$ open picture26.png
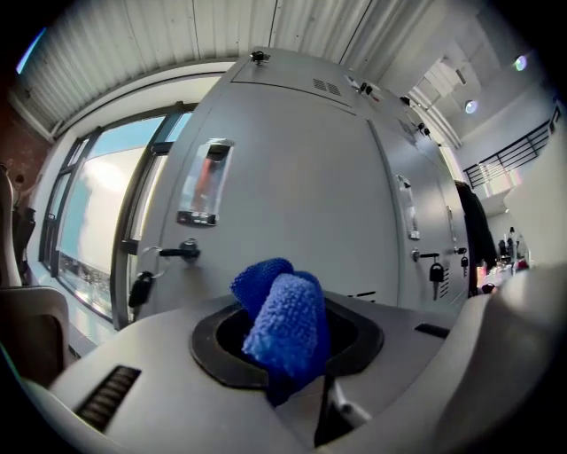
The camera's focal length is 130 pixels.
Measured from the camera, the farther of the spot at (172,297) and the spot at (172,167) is the spot at (172,167).
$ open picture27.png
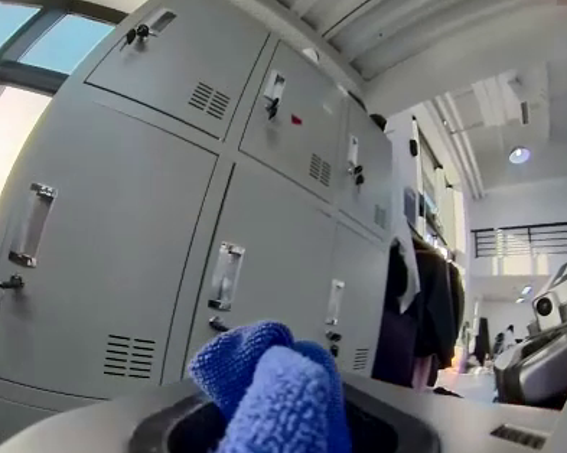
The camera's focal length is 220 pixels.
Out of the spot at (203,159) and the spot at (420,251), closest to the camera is the spot at (203,159).
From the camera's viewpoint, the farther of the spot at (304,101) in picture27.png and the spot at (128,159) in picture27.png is the spot at (304,101) in picture27.png.
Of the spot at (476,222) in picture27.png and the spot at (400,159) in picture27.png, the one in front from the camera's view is the spot at (400,159) in picture27.png.
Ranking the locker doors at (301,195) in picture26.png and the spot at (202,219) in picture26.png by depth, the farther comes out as the locker doors at (301,195) in picture26.png.
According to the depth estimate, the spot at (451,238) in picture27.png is 432.3cm from the camera.
